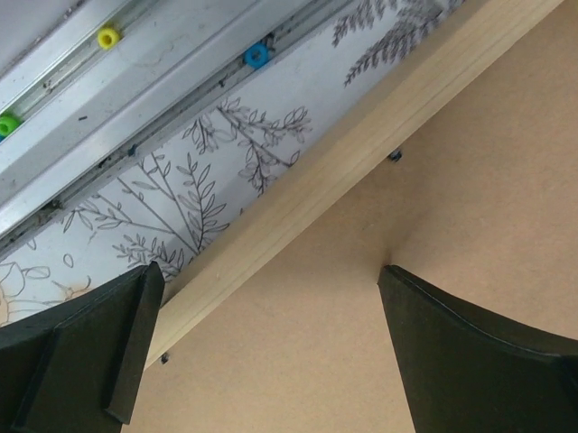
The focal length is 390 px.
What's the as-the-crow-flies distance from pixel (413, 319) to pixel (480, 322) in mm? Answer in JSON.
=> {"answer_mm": 29}
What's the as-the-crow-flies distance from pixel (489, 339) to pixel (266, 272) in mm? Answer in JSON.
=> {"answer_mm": 93}
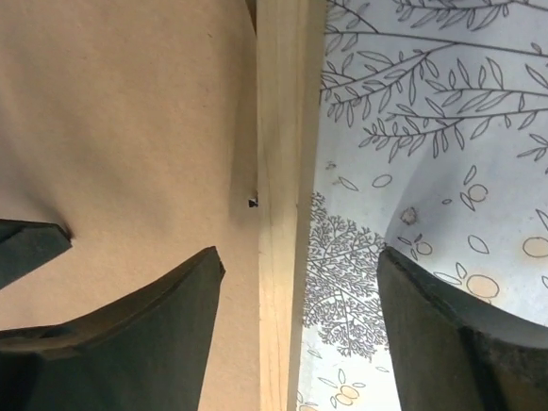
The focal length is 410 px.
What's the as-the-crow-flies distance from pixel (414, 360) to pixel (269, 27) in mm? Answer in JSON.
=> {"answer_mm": 97}
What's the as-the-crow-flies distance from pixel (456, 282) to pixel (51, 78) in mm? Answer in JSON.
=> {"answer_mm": 176}
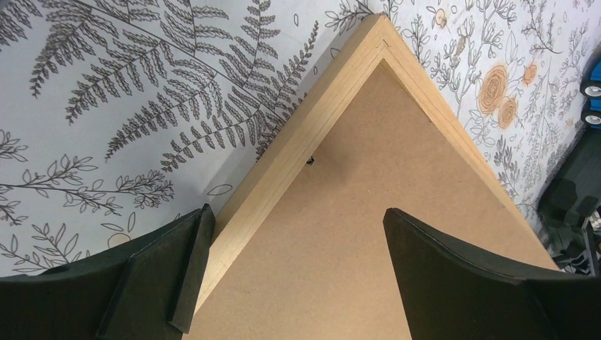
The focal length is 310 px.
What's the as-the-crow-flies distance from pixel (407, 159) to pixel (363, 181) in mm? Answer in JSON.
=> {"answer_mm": 38}
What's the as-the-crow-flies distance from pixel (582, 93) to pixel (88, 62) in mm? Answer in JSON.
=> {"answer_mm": 458}
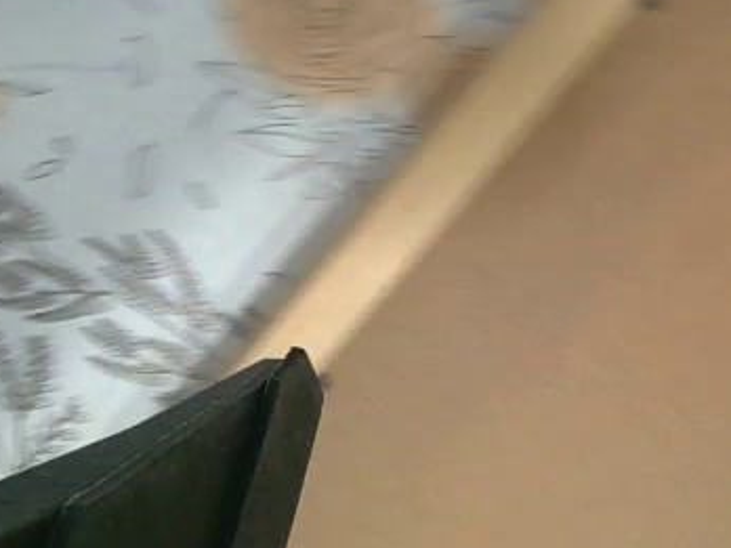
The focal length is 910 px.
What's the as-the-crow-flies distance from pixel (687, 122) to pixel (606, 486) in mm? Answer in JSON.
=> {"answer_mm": 113}
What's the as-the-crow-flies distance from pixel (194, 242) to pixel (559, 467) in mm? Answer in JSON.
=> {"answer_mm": 121}
